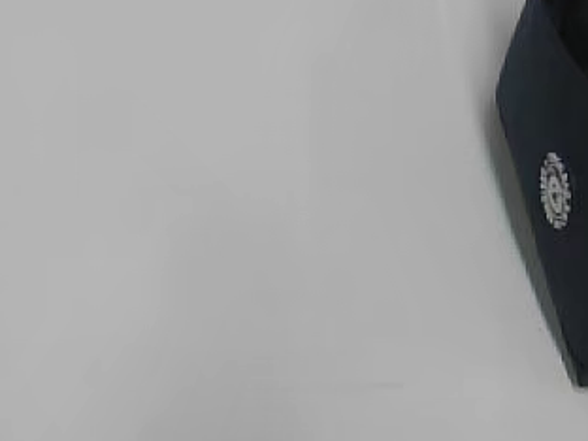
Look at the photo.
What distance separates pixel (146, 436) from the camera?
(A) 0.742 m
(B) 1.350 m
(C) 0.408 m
(C)
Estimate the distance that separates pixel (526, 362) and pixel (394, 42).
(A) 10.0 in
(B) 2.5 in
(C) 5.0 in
(A)
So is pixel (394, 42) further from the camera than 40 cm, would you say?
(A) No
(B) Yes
(B)
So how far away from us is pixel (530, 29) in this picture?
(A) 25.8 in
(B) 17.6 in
(B)
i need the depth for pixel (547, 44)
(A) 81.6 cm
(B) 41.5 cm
(B)
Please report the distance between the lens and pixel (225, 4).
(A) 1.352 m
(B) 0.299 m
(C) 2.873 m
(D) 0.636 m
(D)
